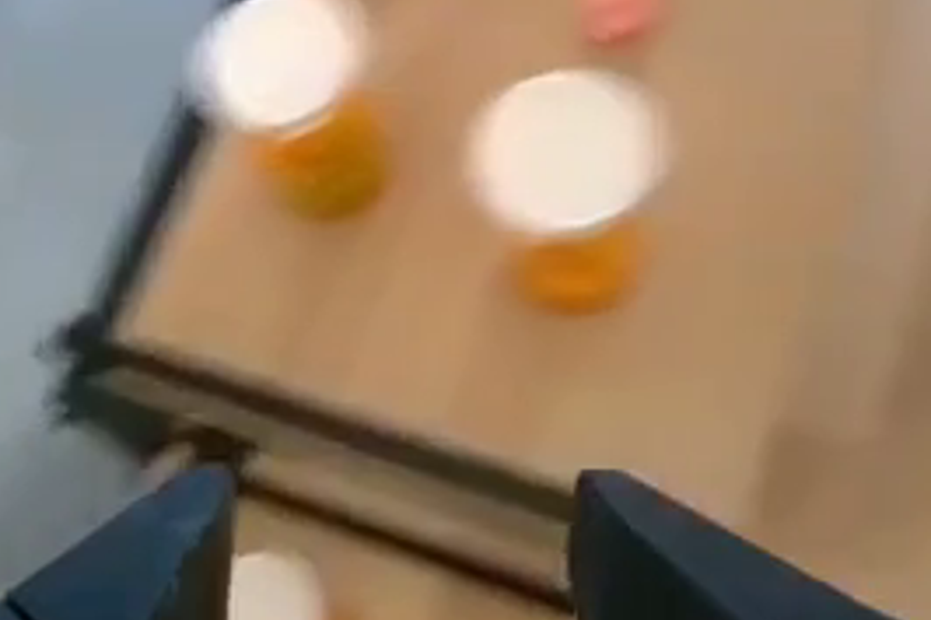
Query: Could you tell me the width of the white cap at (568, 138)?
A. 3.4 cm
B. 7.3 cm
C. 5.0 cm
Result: C.
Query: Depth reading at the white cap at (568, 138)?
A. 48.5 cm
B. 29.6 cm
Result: B.
